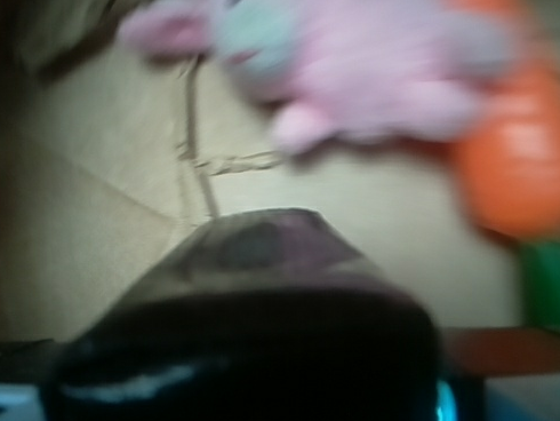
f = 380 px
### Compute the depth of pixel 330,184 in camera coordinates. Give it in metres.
That's 0.112m.

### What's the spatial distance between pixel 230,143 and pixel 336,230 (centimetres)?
roughly 4.2cm

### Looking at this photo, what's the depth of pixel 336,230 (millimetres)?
That's 111mm.

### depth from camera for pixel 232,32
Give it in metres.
Roughly 0.083m from the viewpoint.

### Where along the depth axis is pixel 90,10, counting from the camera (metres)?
Maybe 0.111m.

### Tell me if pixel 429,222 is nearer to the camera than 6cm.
No

